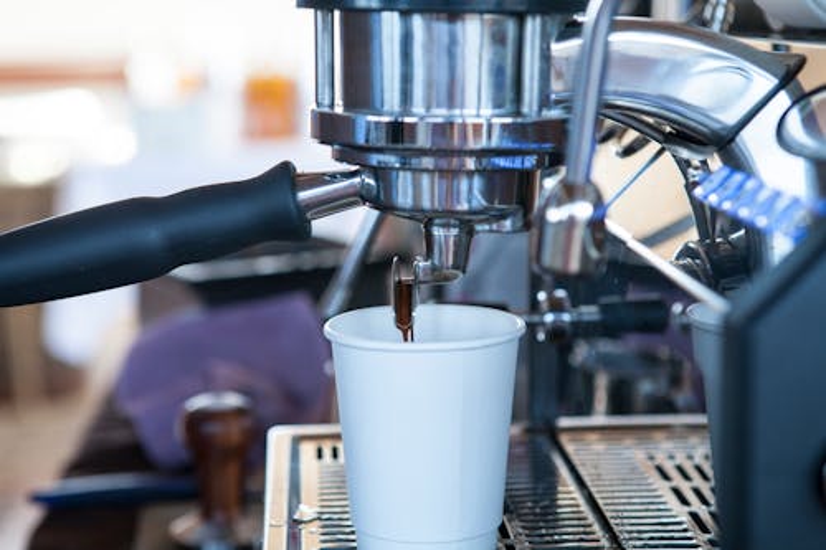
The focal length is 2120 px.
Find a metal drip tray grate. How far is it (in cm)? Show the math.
Position in the image: (536, 493)
Opposite edges: (268, 493), (711, 486)
Apparent size = sqrt((711 - 268)^2 + (493 - 486)^2) = 443 px
Real size: about 19.8 cm
Depth = focal length * real size / apparent size = 2120 * 19.8 / 443 = 94.8 cm
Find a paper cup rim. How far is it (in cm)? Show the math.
Position in the image: (425, 346)
Opposite edges: (324, 334), (524, 329)
Apparent size = sqrt((524 - 324)^2 + (334 - 329)^2) = 200 px
Real size: about 7.8 cm
Depth = focal length * real size / apparent size = 2120 * 7.8 / 200 = 82.7 cm
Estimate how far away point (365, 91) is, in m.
0.79
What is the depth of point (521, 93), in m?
0.79
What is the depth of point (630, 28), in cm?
80.5
